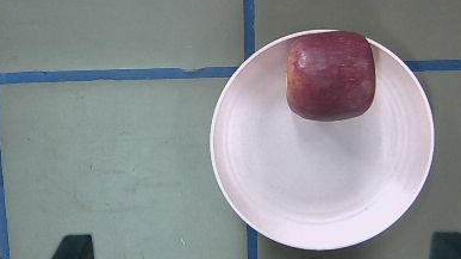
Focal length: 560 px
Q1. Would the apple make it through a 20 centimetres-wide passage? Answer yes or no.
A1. yes

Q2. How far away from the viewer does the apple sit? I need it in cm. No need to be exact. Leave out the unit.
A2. 43

